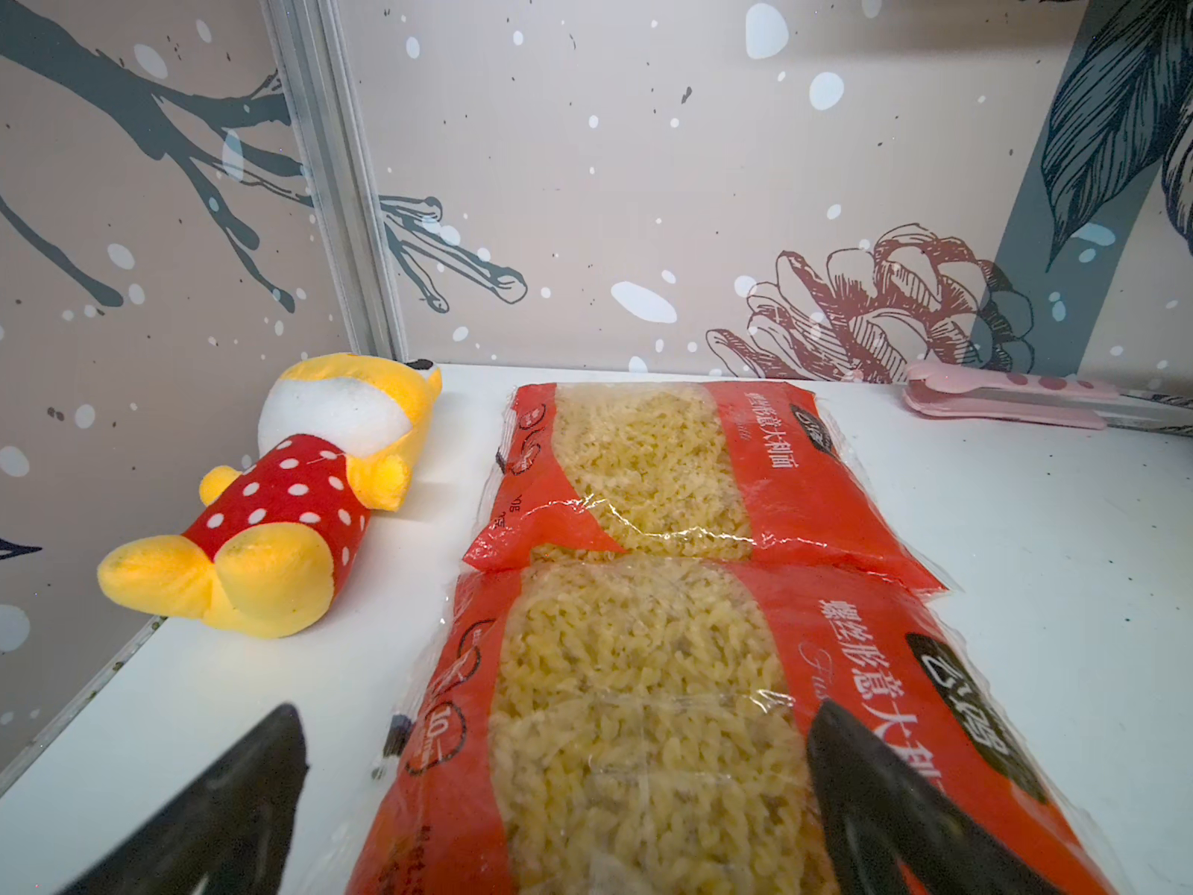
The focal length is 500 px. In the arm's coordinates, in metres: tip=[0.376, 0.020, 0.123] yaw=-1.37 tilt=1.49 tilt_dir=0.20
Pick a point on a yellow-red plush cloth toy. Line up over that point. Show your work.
Yellow-red plush cloth toy: at (295, 504)
Where the gripper would land: (558, 889)
Error right in the image ~ -0.120 m
Error up in the image ~ 0.135 m
Image right, in the arm's axes = (cos(yaw), sin(yaw)) = (cos(-1.37), sin(-1.37)) = (0.199, -0.980)
Image up, in the arm's axes = (-sin(yaw), cos(yaw)) = (0.980, 0.199)
Move = error right * image right + error up * image up = -0.120 * (0.199, -0.980) + 0.135 * (0.980, 0.199) = (0.108, 0.144) m
Target = tip + move = (0.376, 0.020) + (0.108, 0.144) = (0.484, 0.164) m
Length of the move = sqrt(0.108**2 + 0.144**2) = 0.180 m
Lined up to begin with (within 0.02 m)? 0.180 >= 0.02, so no
